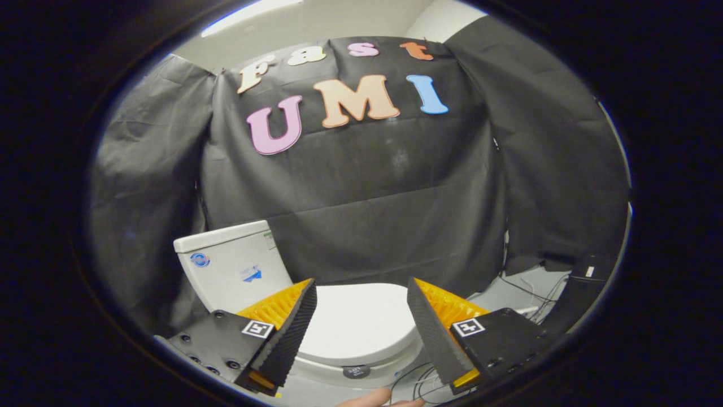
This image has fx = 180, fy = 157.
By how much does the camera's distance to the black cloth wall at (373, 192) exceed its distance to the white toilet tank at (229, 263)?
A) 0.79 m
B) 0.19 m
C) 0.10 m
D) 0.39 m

D

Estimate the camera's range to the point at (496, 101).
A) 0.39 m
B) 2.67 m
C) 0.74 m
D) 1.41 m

C

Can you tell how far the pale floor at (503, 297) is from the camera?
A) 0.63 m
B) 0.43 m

A

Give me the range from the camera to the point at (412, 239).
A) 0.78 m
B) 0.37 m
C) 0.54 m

A

